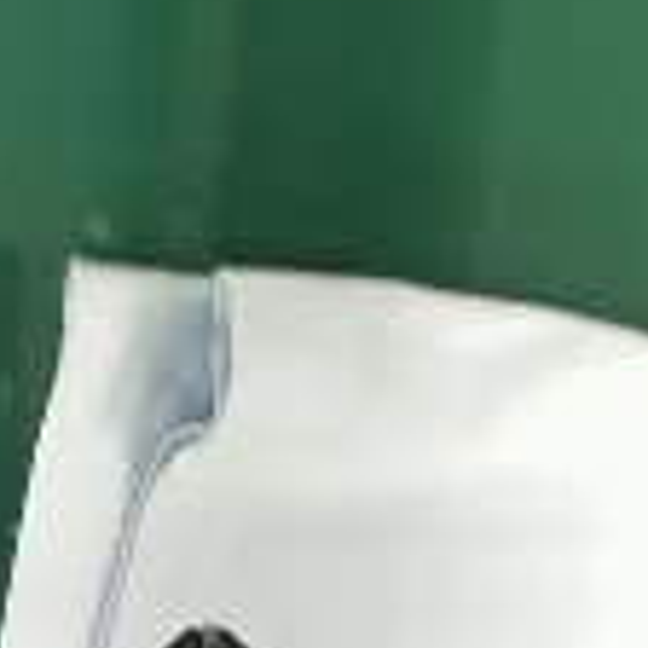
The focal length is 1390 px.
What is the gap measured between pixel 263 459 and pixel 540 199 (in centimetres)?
8.0

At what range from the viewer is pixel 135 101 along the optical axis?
10.85 inches

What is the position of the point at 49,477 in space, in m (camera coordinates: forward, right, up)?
(0.270, -0.054, -0.030)

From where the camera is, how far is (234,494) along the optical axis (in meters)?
0.28

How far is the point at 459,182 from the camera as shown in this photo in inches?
11.55

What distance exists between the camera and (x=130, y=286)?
0.890 feet

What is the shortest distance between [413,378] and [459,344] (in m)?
0.01

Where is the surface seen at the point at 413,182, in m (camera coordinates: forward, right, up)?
(0.291, 0.018, 0.029)

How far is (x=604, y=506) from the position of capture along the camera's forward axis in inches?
11.84

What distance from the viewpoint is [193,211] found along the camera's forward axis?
279mm

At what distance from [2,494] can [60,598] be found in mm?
24

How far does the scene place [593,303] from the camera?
0.30m

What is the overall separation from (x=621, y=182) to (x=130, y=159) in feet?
0.34

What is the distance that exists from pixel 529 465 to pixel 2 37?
0.14 metres

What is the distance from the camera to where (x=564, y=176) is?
0.982ft

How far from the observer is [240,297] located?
0.28 metres

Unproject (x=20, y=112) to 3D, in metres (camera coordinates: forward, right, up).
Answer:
(0.270, -0.059, 0.041)

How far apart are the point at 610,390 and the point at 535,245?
0.113 ft
